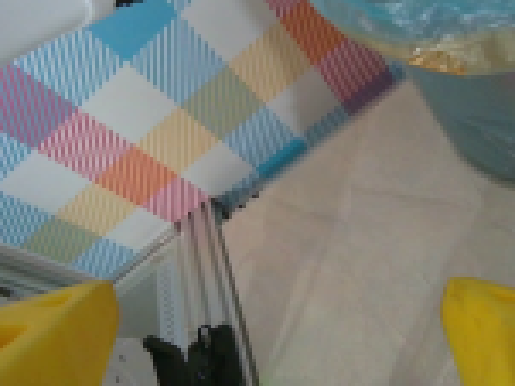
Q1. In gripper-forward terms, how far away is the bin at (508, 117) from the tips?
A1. The remaining forward travel before the fingers are even with the bin at (508, 117) is 19.0 centimetres.

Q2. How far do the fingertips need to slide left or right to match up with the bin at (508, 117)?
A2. In the left-right direction, the bin at (508, 117) is displaced from the claw by 16.9 centimetres right.

